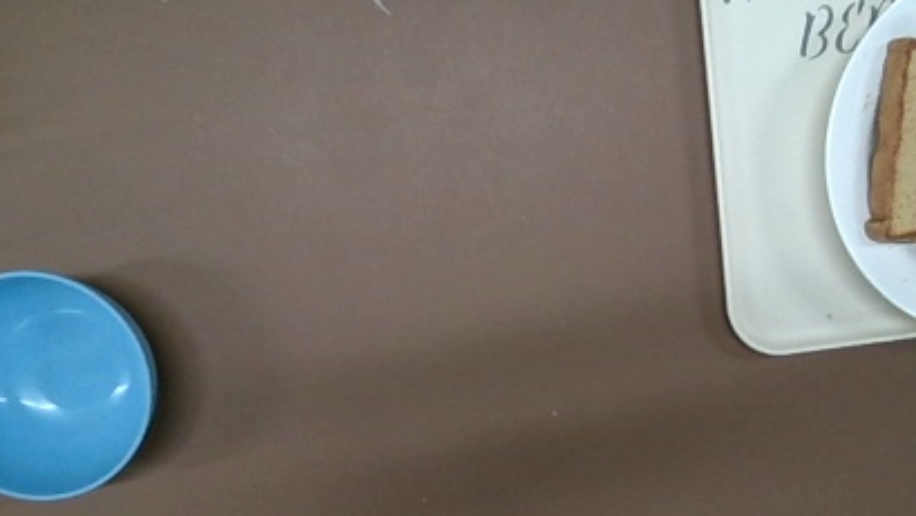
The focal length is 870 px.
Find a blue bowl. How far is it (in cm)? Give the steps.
Pixel: (34, 374)
Endpoints: (35, 273), (35, 499)
Apparent size = 499 - 273 = 226 px
Physical size ≈ 13.4 cm
Depth = focal length × physical size / apparent size = 870 × 13.4 / 226 = 51.6 cm
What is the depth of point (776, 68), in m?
0.524
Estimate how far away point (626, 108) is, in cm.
52.7
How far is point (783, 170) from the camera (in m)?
0.532
